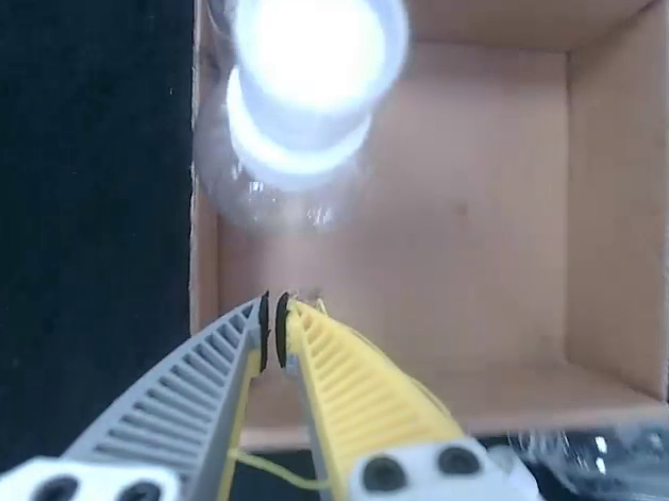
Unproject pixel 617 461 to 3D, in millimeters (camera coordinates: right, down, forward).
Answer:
(120, 89, 209)

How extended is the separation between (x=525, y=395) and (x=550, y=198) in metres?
0.09

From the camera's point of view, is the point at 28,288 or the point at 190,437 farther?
the point at 28,288

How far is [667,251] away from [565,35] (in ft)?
0.32

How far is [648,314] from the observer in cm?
17.6

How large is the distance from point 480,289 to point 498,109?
3.14 inches

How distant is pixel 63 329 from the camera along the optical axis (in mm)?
184

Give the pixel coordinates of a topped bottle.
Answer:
[299, 112]

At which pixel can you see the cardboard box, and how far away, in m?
(470, 239), 0.212 m

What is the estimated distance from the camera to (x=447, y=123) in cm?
21.0

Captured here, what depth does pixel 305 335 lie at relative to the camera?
0.11 metres

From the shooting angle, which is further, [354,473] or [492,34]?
[492,34]

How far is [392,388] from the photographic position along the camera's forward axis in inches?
3.78

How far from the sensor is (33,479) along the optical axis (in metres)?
0.07

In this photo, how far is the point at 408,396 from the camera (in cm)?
9.4

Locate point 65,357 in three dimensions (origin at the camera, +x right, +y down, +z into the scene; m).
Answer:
(-0.104, 0.041, 0.184)

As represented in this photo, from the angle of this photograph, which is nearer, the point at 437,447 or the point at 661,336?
the point at 437,447

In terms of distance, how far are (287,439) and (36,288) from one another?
0.11m

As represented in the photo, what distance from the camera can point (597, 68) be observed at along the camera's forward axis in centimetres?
20.2
